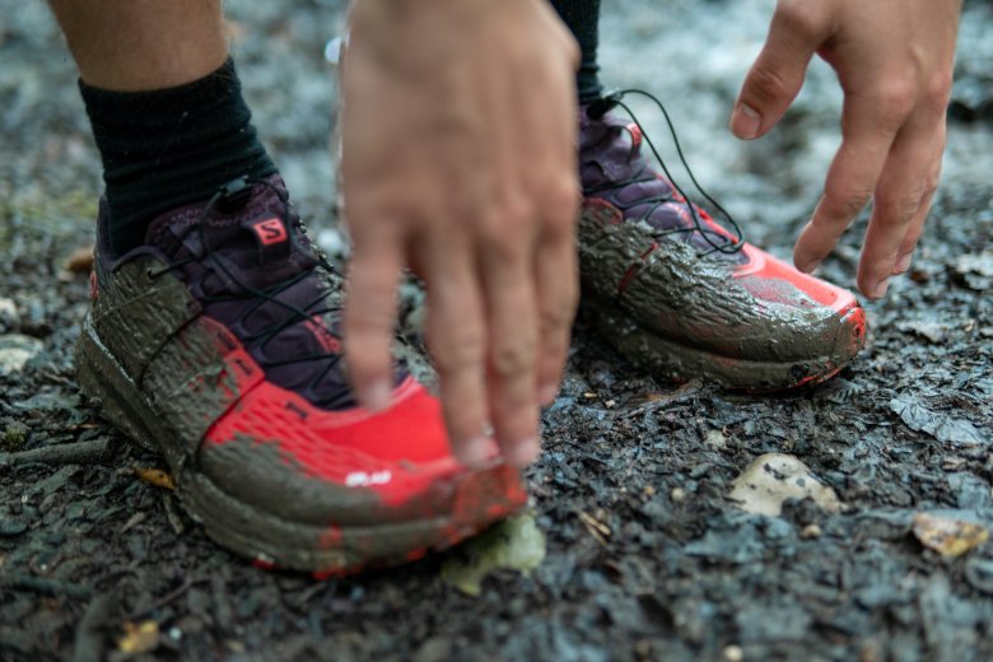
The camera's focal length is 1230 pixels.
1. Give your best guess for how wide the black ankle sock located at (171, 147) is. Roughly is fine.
0.09 meters
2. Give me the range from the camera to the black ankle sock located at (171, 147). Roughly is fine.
0.66 meters
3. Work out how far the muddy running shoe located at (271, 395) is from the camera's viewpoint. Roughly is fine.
0.63 meters
